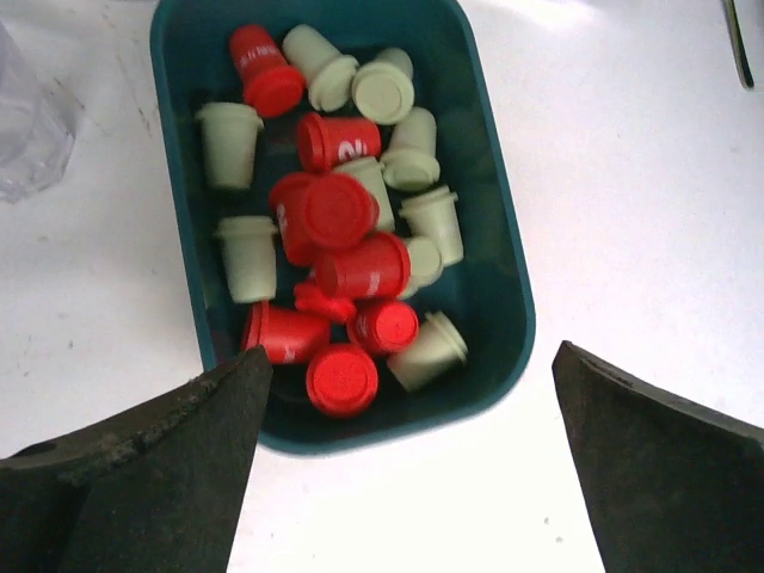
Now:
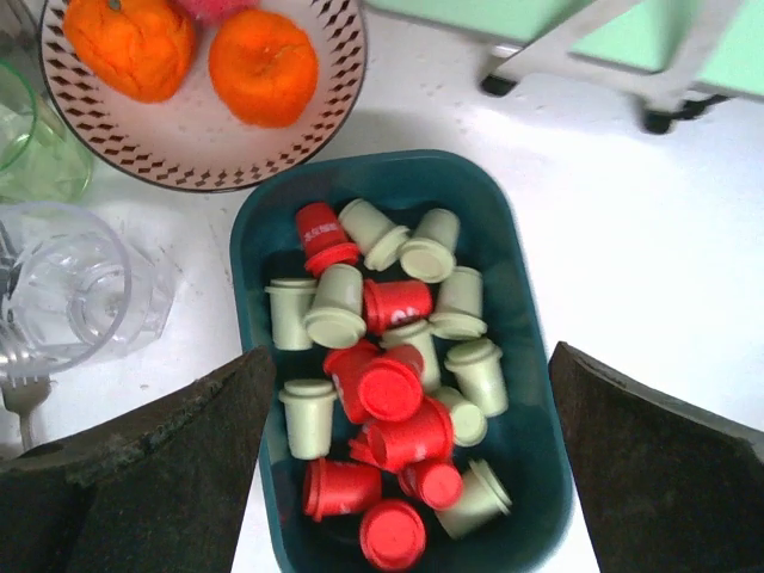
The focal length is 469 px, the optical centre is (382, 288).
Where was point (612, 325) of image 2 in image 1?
[566, 186]
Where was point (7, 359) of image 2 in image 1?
out of view
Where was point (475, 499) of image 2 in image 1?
[432, 347]
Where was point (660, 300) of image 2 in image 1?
[612, 164]
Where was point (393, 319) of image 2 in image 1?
[340, 153]
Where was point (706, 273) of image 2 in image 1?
[654, 141]
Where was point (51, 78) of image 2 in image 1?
out of view
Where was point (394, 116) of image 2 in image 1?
out of view
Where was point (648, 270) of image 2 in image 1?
[600, 134]
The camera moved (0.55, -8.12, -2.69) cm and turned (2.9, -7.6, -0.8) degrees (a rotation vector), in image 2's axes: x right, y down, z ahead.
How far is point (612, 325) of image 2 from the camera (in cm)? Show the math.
Match in image 1: (566, 186)
Lens distortion: small
With the camera's turn undone = (566, 186) rotated by (-2.9, 7.6, 0.8) degrees = (641, 208)
Parallax in y = 208 − 325 = -117 px
Pixels from centre = 208 − 288 = -80 px
Depth = (focal length × move down − pixels from centre × move ahead) / parallax = (469 × (-8.12) − (-80) × (-2.69)) / (-117) = (-3808.28 − 215.2) / (-117) = -4023.48 / (-117) = 34.4 cm
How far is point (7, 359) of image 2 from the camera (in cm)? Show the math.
Match in image 1: out of view, so can't triangulate
Depth by eye ≈ 23.7 cm
